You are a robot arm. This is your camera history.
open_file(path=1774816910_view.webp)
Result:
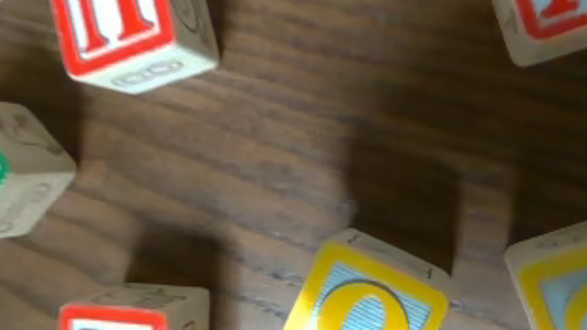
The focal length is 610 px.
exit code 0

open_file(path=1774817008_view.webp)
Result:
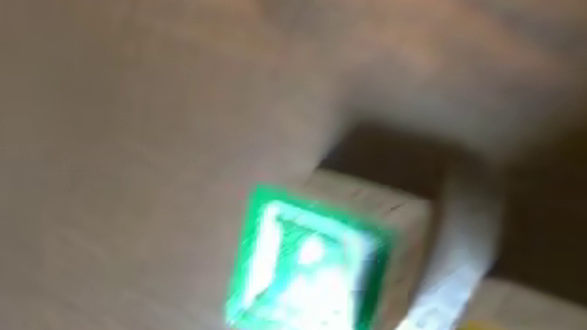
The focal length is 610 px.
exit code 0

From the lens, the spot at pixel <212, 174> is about 16 centimetres away.
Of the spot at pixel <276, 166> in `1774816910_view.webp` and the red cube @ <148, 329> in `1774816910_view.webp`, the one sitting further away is the spot at pixel <276, 166> in `1774816910_view.webp`.
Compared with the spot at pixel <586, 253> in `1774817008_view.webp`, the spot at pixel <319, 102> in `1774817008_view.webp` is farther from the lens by 2 centimetres.
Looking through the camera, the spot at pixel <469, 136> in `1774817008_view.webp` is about 13 centimetres away.
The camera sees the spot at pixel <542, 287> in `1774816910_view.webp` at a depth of 12 centimetres.
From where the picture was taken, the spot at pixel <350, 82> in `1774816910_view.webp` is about 16 centimetres away.
